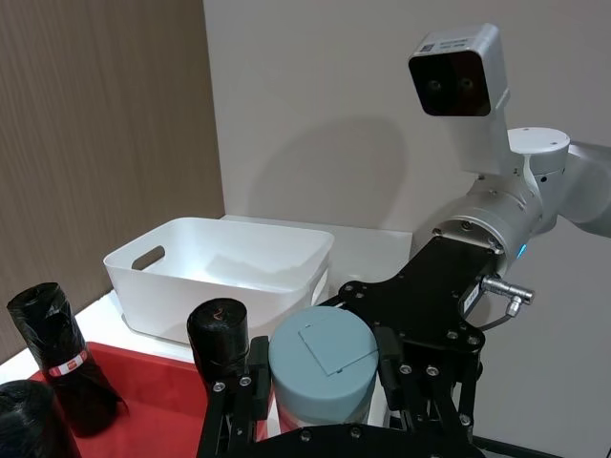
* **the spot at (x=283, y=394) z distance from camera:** 16.2 cm.
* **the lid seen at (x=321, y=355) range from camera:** 16.4 cm.
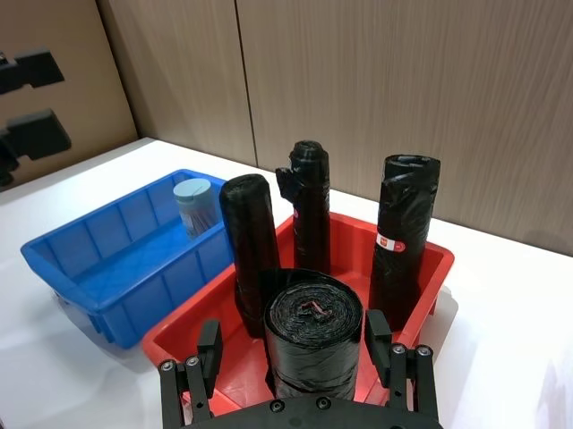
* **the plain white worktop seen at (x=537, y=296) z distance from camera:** 37.0 cm.
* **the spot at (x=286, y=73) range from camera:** 54.3 cm.
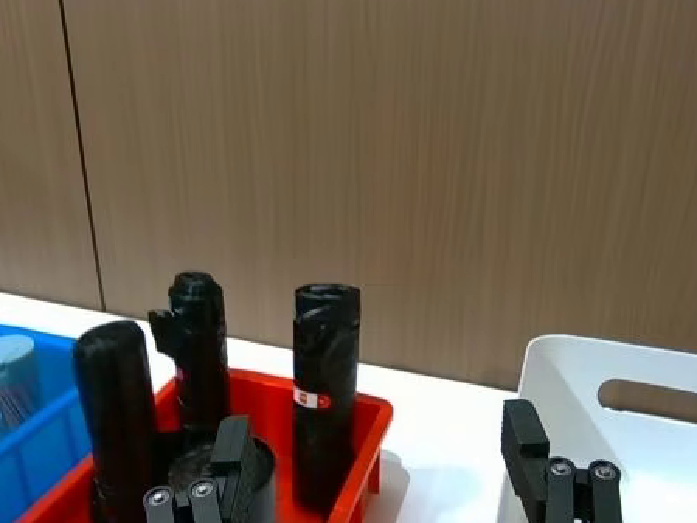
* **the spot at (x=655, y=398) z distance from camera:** 55.3 cm.
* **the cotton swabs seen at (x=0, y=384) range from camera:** 48.3 cm.
